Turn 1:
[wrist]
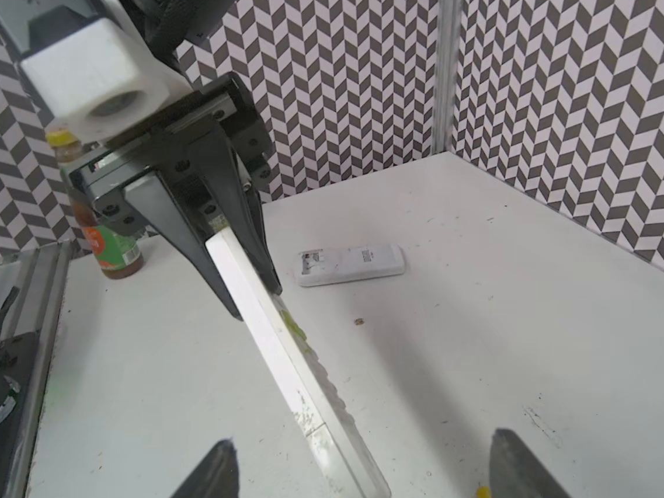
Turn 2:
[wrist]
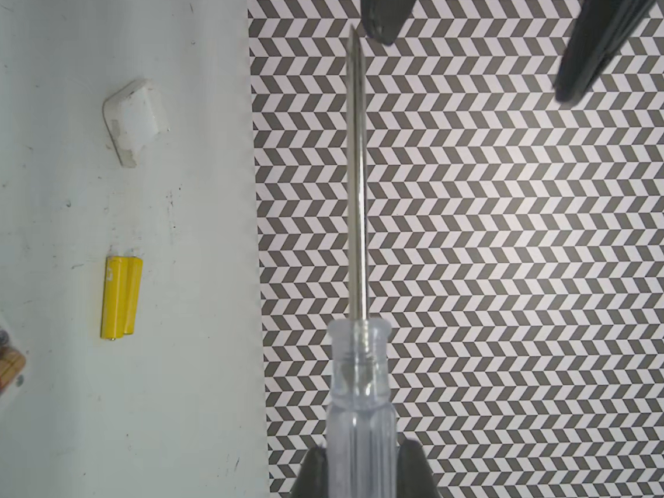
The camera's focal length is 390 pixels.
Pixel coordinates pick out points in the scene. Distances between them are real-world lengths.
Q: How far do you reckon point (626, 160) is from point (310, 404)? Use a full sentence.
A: The vector from point (626, 160) to point (310, 404) has a length of 0.622 m.
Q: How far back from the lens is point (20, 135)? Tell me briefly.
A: The distance from the camera to point (20, 135) is 0.166 m.
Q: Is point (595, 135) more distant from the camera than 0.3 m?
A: yes
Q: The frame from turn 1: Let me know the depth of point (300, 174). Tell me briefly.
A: The camera's distance to point (300, 174) comes out to 0.783 m.
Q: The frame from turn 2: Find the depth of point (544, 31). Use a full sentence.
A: The estimated depth of point (544, 31) from the camera is 0.556 m.
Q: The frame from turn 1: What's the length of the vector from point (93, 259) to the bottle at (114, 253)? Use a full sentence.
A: The segment joining point (93, 259) and the bottle at (114, 253) has a length of 0.098 m.
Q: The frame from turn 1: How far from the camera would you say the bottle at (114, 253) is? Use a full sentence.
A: From the lens, the bottle at (114, 253) is about 0.548 m away.
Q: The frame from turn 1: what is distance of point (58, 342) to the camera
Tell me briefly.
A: From the lens, point (58, 342) is about 0.482 m away.
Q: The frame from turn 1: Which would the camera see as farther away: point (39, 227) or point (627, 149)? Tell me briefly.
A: For point (39, 227) versus point (627, 149), the deeper object is point (39, 227).
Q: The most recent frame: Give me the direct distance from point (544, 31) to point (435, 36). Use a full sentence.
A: The real-world distance between point (544, 31) and point (435, 36) is approximately 0.159 m.
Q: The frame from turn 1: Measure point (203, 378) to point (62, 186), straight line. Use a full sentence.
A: The real-world distance between point (203, 378) and point (62, 186) is approximately 0.416 m.
